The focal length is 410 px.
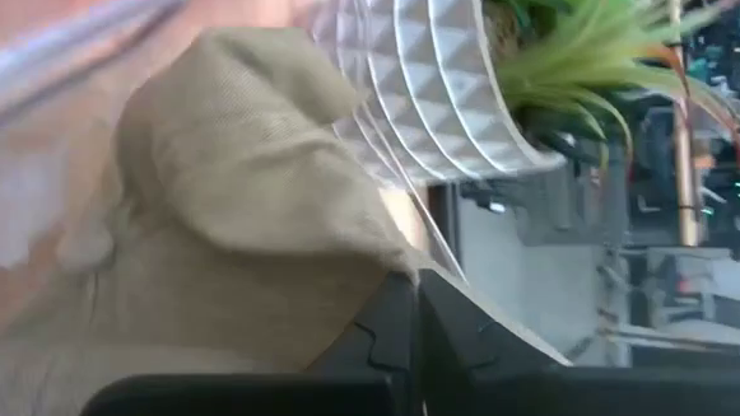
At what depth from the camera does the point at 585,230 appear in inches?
87.15

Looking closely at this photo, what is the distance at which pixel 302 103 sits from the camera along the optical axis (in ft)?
0.453

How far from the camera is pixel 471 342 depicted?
0.220 ft

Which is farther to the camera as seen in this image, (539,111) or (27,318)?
(539,111)

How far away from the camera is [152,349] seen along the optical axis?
13.2 cm

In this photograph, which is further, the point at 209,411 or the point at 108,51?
the point at 108,51

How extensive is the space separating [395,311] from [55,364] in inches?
4.72

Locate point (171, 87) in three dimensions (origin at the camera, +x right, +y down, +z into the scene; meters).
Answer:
(-0.060, -0.037, 0.127)

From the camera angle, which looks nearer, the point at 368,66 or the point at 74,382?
the point at 74,382

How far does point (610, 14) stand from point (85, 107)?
0.216m

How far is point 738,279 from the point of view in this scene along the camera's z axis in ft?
7.478

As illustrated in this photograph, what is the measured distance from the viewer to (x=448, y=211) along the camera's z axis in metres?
0.354

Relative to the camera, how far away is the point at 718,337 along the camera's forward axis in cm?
234.5

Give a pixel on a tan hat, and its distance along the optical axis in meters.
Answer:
[233, 177], 0.120 meters

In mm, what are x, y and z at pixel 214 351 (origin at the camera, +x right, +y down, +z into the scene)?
(-49, 45, 129)

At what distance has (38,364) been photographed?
12.9cm

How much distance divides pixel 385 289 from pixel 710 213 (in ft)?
7.765

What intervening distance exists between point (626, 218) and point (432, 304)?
236.8cm
